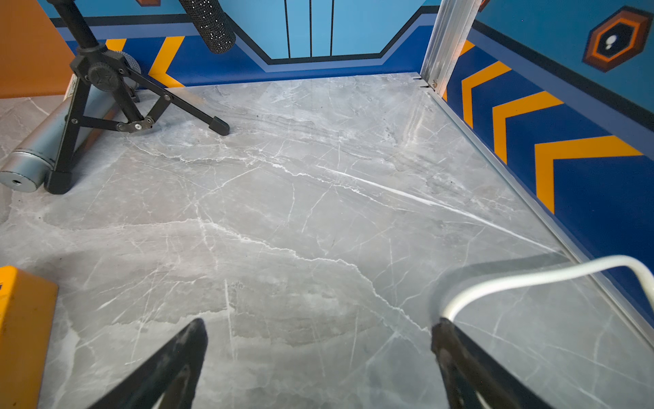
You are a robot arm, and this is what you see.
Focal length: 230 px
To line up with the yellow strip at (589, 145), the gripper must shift right.
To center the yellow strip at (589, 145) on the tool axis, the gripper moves 277 millimetres right and 29 millimetres up.
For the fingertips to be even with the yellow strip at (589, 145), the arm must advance 174 millimetres.
